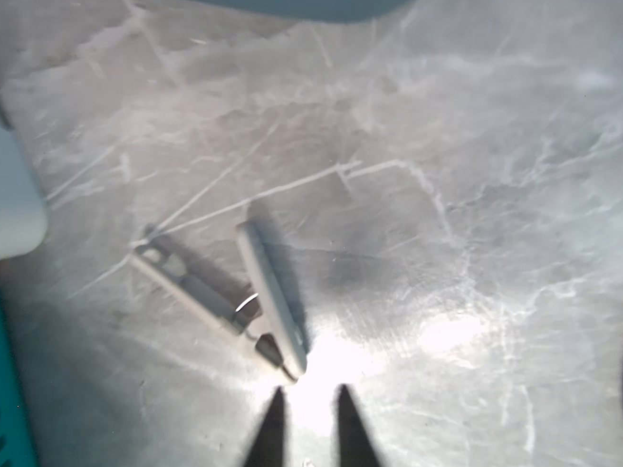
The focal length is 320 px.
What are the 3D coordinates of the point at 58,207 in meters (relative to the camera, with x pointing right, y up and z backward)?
(-0.108, 0.011, -0.136)

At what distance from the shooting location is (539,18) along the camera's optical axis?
104mm

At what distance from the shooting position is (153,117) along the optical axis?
0.12m

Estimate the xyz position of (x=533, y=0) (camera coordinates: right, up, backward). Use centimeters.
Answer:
(7.4, 7.3, -10.4)

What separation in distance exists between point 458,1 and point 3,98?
0.595 feet

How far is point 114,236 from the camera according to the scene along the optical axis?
0.445 feet

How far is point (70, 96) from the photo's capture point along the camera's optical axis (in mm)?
127

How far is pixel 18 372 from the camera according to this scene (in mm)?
154

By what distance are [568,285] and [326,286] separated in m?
0.09

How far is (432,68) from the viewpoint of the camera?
0.363ft

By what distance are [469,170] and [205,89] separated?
103 mm

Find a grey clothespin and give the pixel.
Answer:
(265,287)

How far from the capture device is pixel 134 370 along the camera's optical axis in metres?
0.15

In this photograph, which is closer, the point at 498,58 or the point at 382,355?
the point at 498,58

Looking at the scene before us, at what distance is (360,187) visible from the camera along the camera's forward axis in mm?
121

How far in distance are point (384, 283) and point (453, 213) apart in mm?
36

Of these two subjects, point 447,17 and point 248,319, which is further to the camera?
point 248,319
